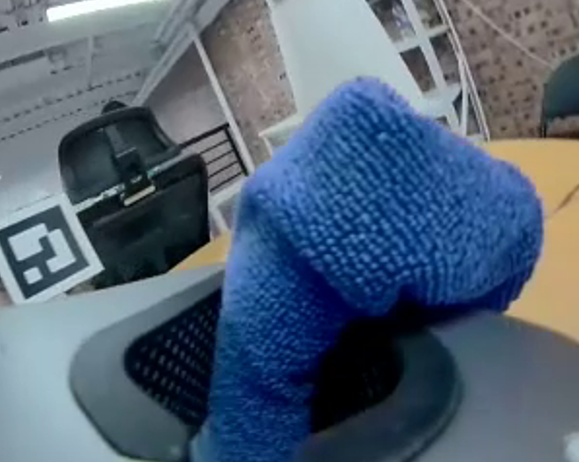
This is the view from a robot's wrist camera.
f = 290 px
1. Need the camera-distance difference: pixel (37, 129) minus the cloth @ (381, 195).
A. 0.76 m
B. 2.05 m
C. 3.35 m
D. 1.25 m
C. 3.35 m
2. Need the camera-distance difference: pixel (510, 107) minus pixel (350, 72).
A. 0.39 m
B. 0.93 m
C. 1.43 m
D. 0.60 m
C. 1.43 m
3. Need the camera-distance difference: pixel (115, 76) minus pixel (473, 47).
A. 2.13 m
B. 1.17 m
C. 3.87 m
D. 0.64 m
A. 2.13 m
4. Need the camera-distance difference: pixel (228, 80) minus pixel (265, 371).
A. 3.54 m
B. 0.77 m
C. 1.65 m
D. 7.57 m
A. 3.54 m
